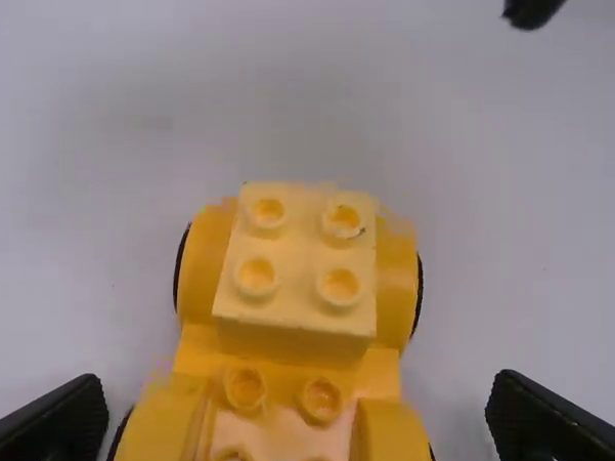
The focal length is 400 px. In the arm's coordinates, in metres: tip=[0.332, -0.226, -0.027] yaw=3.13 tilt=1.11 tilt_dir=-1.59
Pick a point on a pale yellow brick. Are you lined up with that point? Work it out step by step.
Pale yellow brick: pixel (296, 261)
Going straight down, the gripper lands at: (298, 394)
Gap right in the picture ≈ -0.001 m
Gap up in the picture ≈ 0.017 m
Picture right, in the arm's axes = (cos(yaw), sin(yaw)) = (cos(3.13), sin(3.13)) = (-1.000, 0.012)
Picture up, in the arm's axes = (-sin(yaw), cos(yaw)) = (-0.012, -1.000)
Move = gap right × picture right + gap up × picture up = -0.001 × (-1.000, 0.012) + 0.017 × (-0.012, -1.000) = (0.001, -0.017) m
Goal = tip + move = (0.332, -0.226) + (0.001, -0.017) = (0.333, -0.243) m
Distance to move = √(0.001² + (-0.017)²) = 0.017 m
Lined up (within 0.02 m)? 0.017 < 0.02, so yes
